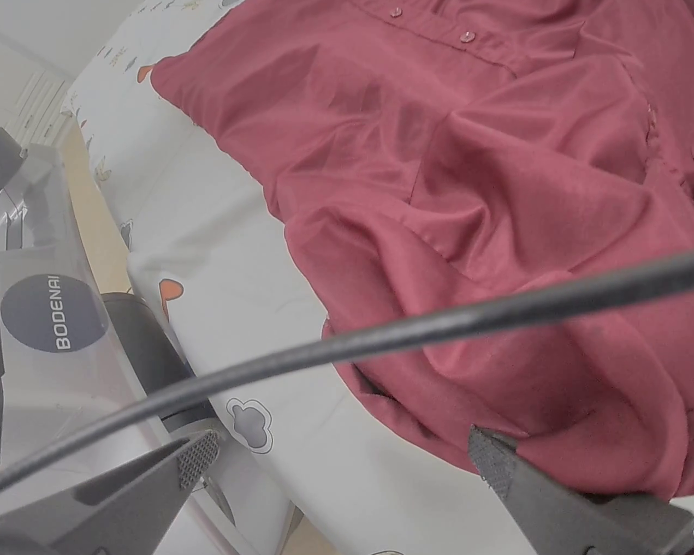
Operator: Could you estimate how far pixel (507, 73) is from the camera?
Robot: It's 15.7 centimeters away.
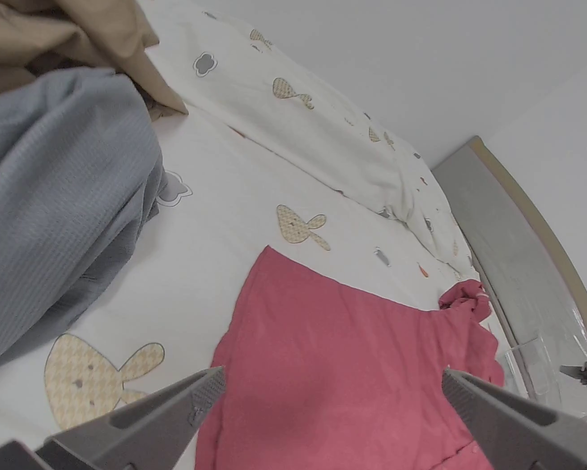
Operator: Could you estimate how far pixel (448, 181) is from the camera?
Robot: It's 113.6 centimeters away.
